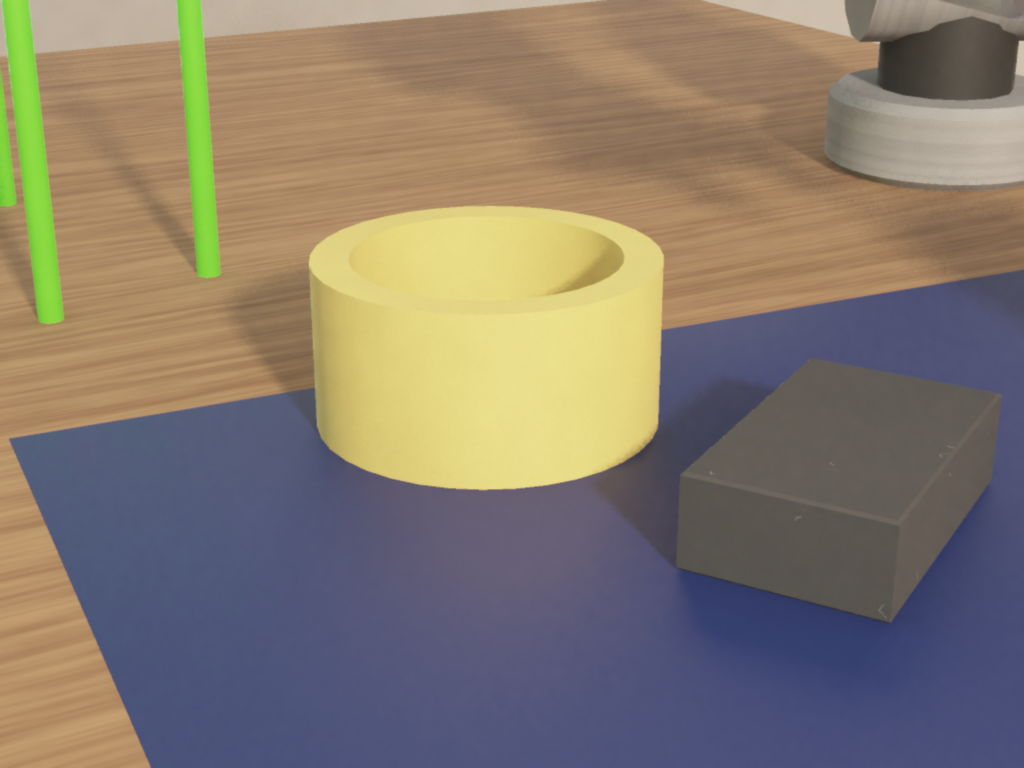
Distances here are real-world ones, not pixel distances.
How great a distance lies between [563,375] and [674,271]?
18.4 cm

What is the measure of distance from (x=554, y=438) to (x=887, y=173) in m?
0.33

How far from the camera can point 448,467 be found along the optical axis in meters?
0.43

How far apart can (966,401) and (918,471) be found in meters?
0.05

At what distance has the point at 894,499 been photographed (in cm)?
36.6

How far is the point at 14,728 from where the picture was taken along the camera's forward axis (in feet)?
1.08

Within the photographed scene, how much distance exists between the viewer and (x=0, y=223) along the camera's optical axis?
25.77 inches

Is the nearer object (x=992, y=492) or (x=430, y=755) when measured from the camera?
(x=430, y=755)

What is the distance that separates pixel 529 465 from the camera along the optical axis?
0.43m

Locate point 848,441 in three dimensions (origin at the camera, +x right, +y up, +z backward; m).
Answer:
(0.080, -0.014, -0.395)

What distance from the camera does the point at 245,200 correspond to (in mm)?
685

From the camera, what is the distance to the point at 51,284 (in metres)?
0.54

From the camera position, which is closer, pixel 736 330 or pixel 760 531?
pixel 760 531

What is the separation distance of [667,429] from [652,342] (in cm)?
3.1

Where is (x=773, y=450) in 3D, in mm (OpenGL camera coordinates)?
(62, -16, -390)

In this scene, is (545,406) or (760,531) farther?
(545,406)

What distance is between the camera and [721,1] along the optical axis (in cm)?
330.5
